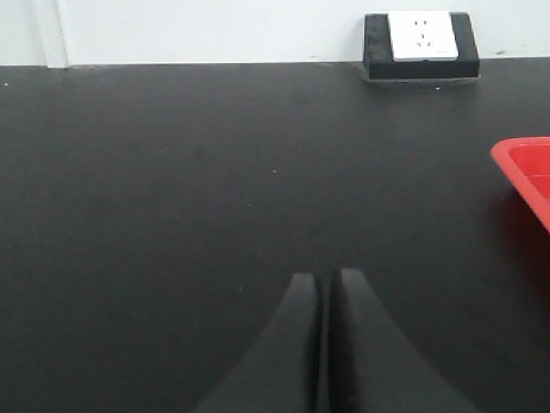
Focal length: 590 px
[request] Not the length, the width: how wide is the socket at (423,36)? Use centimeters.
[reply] 8.5 centimeters
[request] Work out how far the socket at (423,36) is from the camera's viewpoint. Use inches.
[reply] 31.1 inches
